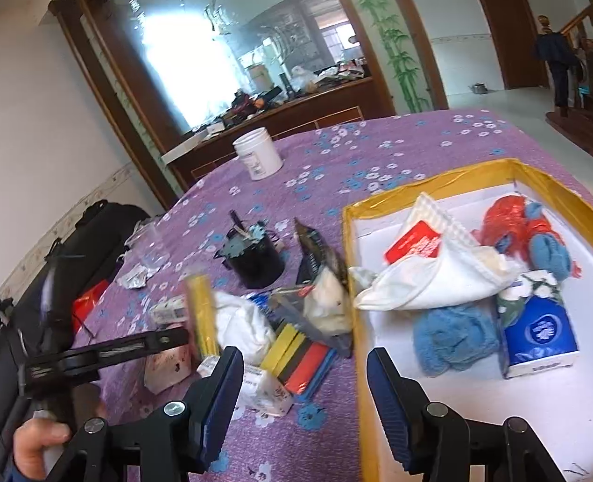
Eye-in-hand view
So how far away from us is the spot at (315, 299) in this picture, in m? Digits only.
0.189

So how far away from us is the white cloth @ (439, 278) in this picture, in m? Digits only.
0.153

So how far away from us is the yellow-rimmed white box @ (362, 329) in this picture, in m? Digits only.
0.184

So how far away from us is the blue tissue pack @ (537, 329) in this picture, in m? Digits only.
0.123

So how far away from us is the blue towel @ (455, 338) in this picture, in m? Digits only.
0.144

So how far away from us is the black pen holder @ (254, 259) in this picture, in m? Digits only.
0.311

